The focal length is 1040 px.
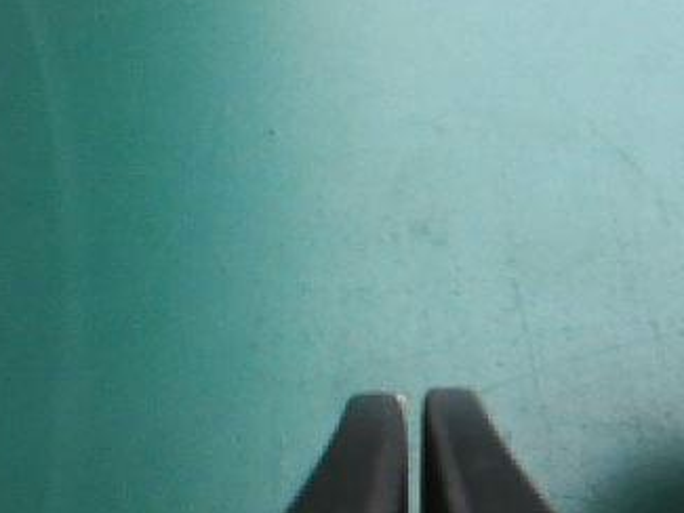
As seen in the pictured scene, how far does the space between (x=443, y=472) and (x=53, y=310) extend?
11.42 inches

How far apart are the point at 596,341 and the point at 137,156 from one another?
0.609ft

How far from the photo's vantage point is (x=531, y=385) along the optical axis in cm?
35.7

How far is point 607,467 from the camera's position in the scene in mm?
343

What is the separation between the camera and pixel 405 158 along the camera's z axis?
1.336 ft

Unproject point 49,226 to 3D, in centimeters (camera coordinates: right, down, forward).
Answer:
(-10.5, -1.1, 38.5)

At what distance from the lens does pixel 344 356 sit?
1.185ft

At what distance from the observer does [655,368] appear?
0.362 meters

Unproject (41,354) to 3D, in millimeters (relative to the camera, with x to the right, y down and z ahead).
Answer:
(-100, 32, 358)

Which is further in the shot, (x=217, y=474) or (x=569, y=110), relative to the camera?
(x=569, y=110)

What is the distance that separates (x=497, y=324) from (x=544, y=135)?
0.298 ft

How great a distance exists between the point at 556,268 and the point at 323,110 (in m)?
0.114

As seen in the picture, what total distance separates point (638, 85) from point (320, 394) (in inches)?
7.67

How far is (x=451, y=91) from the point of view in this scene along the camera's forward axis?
42.7 cm

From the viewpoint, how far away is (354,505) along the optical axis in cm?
9.1

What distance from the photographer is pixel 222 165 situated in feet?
1.324

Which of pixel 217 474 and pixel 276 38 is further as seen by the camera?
pixel 276 38

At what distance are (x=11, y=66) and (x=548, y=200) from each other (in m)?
0.222

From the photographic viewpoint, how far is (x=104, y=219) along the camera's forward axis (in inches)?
15.27

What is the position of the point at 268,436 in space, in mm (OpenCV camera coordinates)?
(-24, 58, 345)
